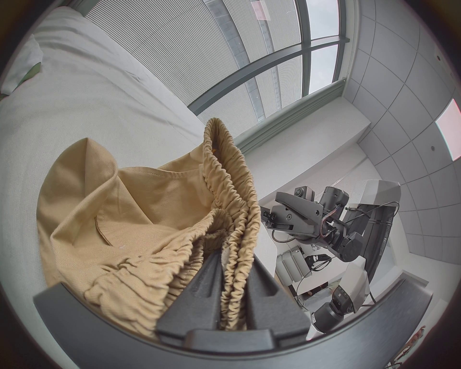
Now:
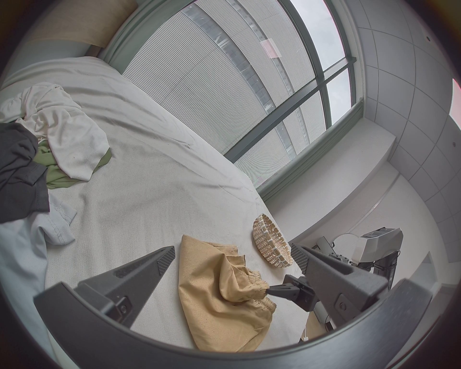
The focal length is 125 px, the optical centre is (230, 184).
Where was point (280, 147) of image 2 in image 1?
[248, 106]
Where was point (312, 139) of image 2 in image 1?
[285, 104]
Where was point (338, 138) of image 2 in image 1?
[311, 110]
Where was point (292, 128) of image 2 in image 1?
[265, 88]
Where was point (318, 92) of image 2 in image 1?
[300, 56]
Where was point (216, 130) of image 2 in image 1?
[179, 76]
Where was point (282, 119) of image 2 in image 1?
[254, 75]
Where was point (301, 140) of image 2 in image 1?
[273, 103]
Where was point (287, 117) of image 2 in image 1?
[260, 74]
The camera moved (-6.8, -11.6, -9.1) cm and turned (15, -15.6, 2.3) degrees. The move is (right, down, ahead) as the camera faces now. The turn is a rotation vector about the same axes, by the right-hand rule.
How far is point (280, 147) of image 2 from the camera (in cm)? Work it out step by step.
Same point in image 1: (248, 106)
Lens distortion: too large to triangulate
Estimated depth ≈ 155.7 cm
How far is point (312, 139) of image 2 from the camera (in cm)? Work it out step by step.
Same point in image 1: (285, 104)
Lens distortion: too large to triangulate
Estimated depth ≈ 164.8 cm
